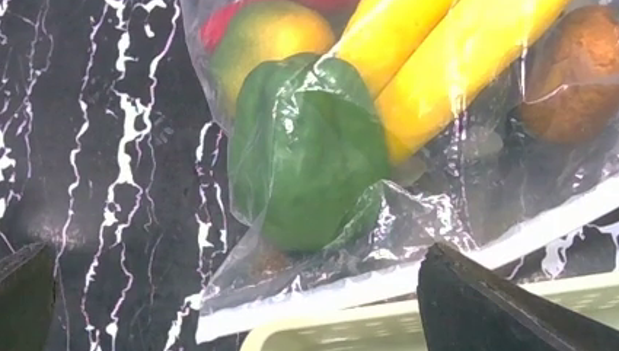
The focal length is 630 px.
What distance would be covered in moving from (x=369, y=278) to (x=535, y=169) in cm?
9.0

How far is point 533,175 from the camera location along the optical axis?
0.965 ft

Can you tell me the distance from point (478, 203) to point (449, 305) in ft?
0.532

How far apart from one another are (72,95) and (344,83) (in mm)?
224

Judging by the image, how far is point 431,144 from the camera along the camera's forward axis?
0.296 meters

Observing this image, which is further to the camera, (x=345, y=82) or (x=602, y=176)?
(x=345, y=82)

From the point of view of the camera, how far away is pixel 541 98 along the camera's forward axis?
290mm

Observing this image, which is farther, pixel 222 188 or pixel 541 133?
pixel 222 188

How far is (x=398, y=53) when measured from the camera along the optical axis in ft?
0.988

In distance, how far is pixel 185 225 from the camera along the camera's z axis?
0.382 meters

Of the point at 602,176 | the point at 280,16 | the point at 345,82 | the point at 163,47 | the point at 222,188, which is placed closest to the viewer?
the point at 602,176

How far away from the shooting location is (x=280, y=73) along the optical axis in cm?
29.1

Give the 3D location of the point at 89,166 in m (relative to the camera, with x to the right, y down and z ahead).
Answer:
(-0.146, -0.006, 0.405)

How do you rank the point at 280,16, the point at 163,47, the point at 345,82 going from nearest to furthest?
1. the point at 345,82
2. the point at 280,16
3. the point at 163,47

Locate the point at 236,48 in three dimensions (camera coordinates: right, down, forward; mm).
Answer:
(-39, -66, 329)

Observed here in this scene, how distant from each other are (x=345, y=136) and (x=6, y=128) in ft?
0.876

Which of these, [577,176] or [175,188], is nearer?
[577,176]

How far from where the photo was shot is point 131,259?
38.1 centimetres

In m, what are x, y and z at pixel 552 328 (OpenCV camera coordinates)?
(0.036, 0.023, 0.097)

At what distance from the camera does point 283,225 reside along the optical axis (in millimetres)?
291

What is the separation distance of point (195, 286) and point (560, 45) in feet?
0.753

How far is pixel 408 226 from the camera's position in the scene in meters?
0.286

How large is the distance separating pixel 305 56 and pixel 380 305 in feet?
0.399
